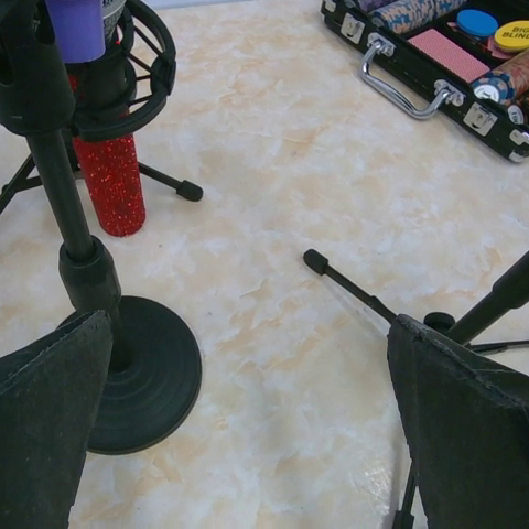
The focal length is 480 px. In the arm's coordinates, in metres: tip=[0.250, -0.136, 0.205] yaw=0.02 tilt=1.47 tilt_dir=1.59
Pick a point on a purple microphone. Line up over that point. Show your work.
Purple microphone: pixel (83, 22)
Spot straight below the gripper: (216, 462)
Gap right in the image ≈ -0.057 m
Gap up in the image ≈ 0.084 m
Image right, in the arm's axes = (cos(yaw), sin(yaw)) = (cos(0.02), sin(0.02)) = (1.000, 0.020)
Image up, in the arm's axes = (-sin(yaw), cos(yaw)) = (-0.020, 1.000)
Move = gap right × image right + gap up × image up = -0.057 × (1.000, 0.020) + 0.084 × (-0.020, 1.000) = (-0.059, 0.083) m
Target = tip + move = (0.250, -0.136) + (-0.059, 0.083) = (0.191, -0.053) m
Distance to move = √((-0.059)² + 0.083²) = 0.102 m
Lined up already (within 0.02 m)? 0.102 ≥ 0.02, so no
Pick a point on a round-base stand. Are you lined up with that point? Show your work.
Round-base stand: pixel (150, 391)
Spot straight below the gripper: (216, 462)
Gap right in the image ≈ -0.046 m
Gap up in the image ≈ 0.040 m
Image right, in the arm's axes = (cos(yaw), sin(yaw)) = (cos(0.02), sin(0.02)) = (1.000, 0.020)
Image up, in the arm's axes = (-sin(yaw), cos(yaw)) = (-0.020, 1.000)
Move = gap right × image right + gap up × image up = -0.046 × (1.000, 0.020) + 0.040 × (-0.020, 1.000) = (-0.047, 0.039) m
Target = tip + move = (0.250, -0.136) + (-0.047, 0.039) = (0.203, -0.097) m
Distance to move = √((-0.047)² + 0.039²) = 0.061 m
Lined up (within 0.02 m)? 0.061 ≥ 0.02, so no
